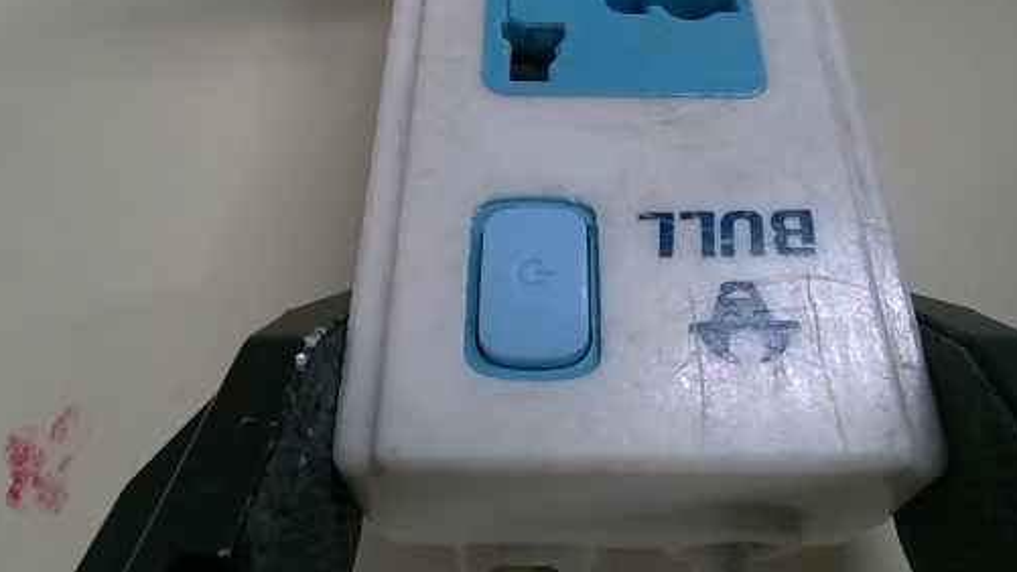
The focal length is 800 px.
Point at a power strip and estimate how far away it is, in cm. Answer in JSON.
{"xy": [634, 331], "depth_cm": 7.7}
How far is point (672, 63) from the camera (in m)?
0.093
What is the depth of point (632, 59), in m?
0.094
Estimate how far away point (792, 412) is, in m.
0.073
